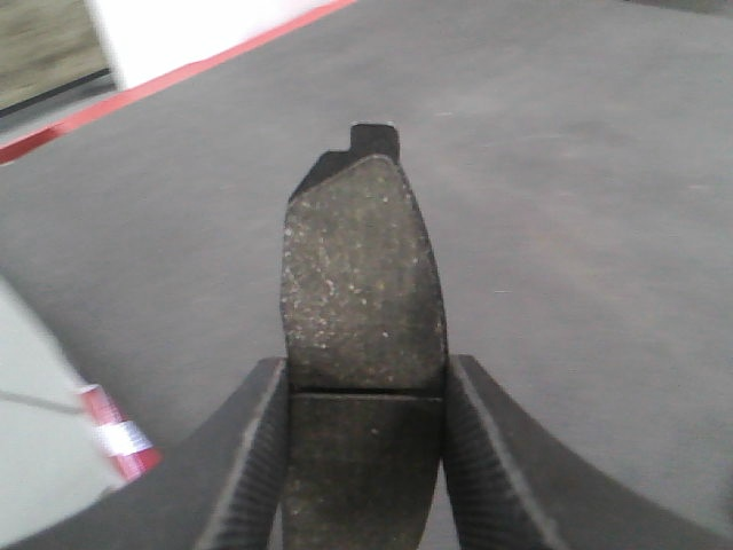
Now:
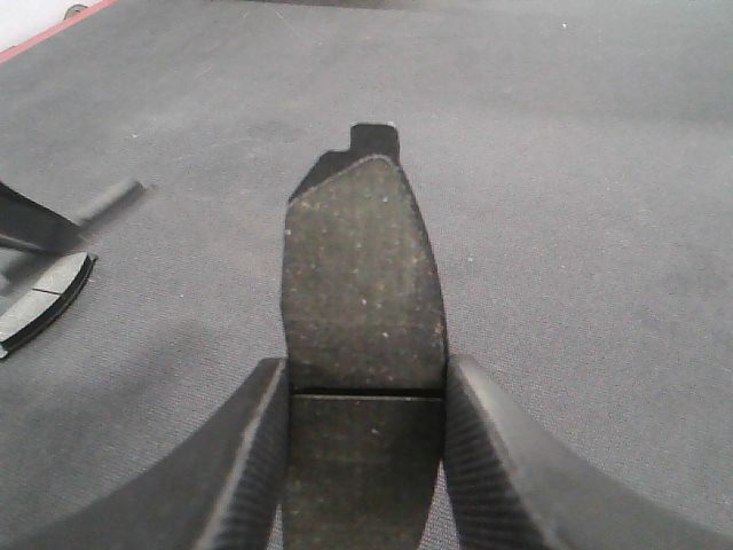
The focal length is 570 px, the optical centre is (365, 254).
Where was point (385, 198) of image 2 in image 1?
moved
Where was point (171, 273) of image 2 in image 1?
[491, 263]
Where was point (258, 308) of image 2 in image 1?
[591, 326]
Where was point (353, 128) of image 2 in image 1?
moved
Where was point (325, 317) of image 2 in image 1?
moved
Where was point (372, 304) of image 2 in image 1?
moved
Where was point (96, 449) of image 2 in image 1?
hidden
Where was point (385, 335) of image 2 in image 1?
moved
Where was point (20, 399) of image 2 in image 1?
hidden
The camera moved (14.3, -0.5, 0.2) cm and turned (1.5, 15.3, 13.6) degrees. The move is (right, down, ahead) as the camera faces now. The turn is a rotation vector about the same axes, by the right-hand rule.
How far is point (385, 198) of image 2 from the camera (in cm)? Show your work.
Same point in image 1: it moved, so can't triangulate
Depth ≈ 12.0 cm
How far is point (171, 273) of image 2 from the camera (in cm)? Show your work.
Same point in image 1: (491, 263)
Lens distortion: small
With the camera's turn undone = (491, 263) rotated by (-1.5, -15.3, -13.6) degrees = (339, 266)
Parallax in x = 339 - 171 = 168 px
Pixels from centre = 339 - 365 = -26 px
Depth = (focal length × move right - pixels from centre × move ahead) / parallax = (570 × 14.3 - (-26) × 0.2) / 168 = (8151 - (-5.2)) / 168 = 8156.2 / 168 = 48.5 cm
